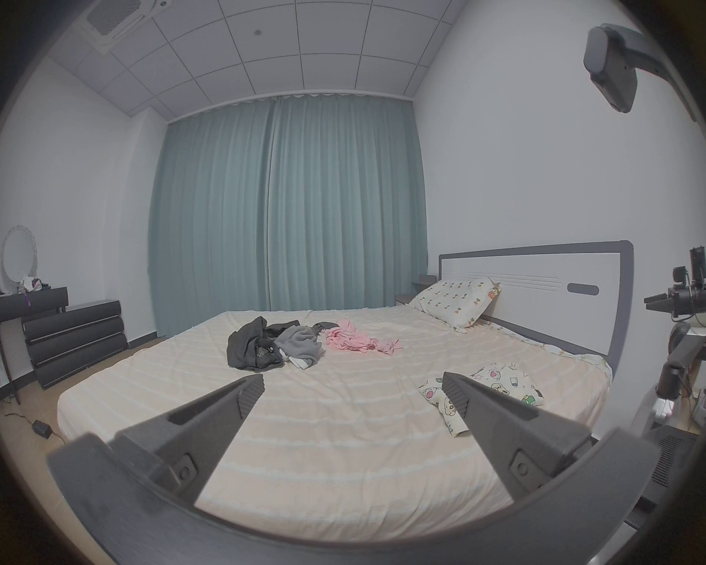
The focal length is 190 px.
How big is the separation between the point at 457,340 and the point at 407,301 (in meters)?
1.064

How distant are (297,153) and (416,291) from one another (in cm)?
196.6

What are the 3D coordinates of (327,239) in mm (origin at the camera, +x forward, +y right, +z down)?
(1858, -245, -431)

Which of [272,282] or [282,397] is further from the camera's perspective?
[272,282]

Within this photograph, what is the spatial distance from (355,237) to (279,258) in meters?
0.788

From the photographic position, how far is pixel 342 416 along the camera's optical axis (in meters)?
0.408

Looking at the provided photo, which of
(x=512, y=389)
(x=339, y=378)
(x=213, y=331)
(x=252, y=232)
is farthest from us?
(x=252, y=232)

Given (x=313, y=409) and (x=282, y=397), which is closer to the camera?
(x=313, y=409)

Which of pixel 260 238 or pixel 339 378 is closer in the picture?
pixel 339 378

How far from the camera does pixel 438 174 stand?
5.282ft

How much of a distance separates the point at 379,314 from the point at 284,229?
1.219m

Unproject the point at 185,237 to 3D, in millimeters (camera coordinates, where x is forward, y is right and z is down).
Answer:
(1666, -1843, -497)

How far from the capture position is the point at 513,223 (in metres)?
0.863

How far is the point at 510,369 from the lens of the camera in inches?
16.55

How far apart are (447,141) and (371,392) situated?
1.971 meters

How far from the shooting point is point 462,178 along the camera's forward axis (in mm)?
1270

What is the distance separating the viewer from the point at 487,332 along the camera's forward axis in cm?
86.6

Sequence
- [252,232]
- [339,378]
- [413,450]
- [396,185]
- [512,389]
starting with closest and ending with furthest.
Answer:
[413,450] → [512,389] → [339,378] → [252,232] → [396,185]

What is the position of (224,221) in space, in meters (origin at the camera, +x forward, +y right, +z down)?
(1.712, -1.325, -0.636)

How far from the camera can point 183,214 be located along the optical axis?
64.53 inches

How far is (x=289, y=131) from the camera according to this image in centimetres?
171.3

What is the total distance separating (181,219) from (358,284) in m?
2.132

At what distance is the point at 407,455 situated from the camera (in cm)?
28.2
